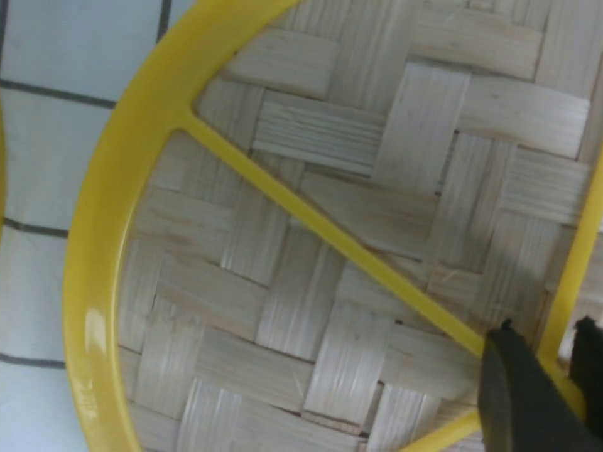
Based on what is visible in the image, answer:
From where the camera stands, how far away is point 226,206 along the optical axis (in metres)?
0.16

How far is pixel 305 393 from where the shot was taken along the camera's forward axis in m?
0.15

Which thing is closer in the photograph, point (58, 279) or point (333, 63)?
point (333, 63)

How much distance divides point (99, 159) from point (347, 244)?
72mm

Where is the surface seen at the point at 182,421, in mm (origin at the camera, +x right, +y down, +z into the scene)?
(-34, 55, 162)

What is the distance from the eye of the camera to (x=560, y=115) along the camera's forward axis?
0.14 metres

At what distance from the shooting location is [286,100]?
0.15 m

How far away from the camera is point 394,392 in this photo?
15.0cm

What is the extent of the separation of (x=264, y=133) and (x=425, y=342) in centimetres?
7.0

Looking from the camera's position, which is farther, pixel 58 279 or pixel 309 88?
pixel 58 279

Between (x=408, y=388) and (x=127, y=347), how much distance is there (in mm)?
79

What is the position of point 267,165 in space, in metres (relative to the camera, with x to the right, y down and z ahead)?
(-0.009, -0.016, 0.155)

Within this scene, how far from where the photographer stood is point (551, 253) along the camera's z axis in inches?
5.59

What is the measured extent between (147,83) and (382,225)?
7.5cm

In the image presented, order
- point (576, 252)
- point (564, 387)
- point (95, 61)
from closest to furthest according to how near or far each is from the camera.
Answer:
point (564, 387) < point (576, 252) < point (95, 61)

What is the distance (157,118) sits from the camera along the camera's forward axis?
0.16 metres

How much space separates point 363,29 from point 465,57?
0.03 m

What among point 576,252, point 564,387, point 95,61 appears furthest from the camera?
point 95,61

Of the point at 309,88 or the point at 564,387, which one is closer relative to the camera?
the point at 564,387

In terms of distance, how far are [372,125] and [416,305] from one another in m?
0.05

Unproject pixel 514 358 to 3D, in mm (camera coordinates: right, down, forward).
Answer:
(38, 24, 101)

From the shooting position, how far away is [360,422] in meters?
0.15

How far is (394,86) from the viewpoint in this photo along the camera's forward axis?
0.490 ft
